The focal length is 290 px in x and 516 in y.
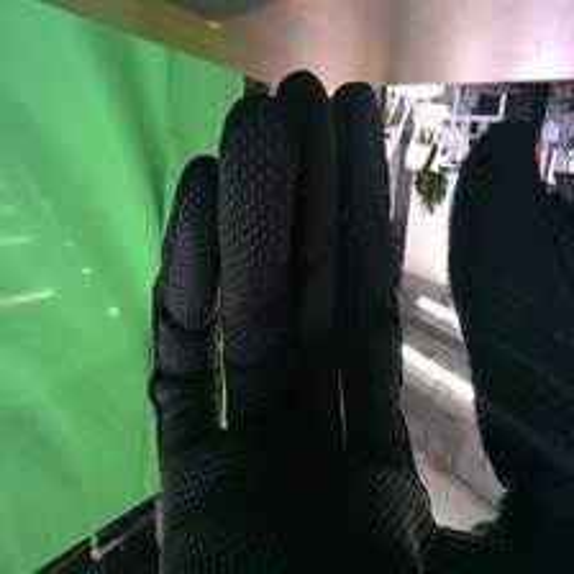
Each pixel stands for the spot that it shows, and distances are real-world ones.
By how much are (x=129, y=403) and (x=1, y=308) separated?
44.6 centimetres

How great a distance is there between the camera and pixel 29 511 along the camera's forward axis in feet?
3.270

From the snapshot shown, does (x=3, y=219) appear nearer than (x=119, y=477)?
Yes

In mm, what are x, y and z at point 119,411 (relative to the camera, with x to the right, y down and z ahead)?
(-687, 286, 1158)

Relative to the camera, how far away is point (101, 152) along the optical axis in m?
0.968

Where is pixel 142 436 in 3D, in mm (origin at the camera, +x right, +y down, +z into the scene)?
(-626, 363, 1221)

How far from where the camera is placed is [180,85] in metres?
1.113

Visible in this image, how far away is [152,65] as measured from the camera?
1.053 m

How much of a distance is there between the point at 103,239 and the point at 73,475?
51.9 cm

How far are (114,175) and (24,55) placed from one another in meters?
0.280

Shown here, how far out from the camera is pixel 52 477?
103.2cm

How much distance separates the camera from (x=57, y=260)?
94.0 centimetres

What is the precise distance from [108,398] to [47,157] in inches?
20.94

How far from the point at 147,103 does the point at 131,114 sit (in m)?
0.061

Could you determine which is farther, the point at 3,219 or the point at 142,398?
the point at 142,398

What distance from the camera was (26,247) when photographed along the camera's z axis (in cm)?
88.1

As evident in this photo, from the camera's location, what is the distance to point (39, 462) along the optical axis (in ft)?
3.269

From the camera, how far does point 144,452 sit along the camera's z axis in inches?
48.94

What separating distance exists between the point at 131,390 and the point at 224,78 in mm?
826

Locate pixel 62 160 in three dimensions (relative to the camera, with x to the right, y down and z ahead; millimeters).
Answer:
(-714, -221, 901)
